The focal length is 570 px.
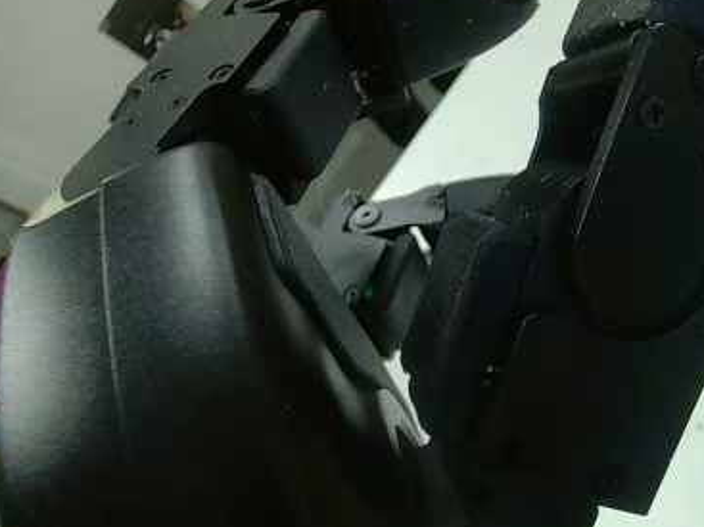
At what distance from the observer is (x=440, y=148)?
0.53 m

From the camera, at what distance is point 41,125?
343.4 centimetres

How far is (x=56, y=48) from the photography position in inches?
128.19

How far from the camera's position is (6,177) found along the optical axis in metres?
3.53

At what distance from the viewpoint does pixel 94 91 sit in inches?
132.52
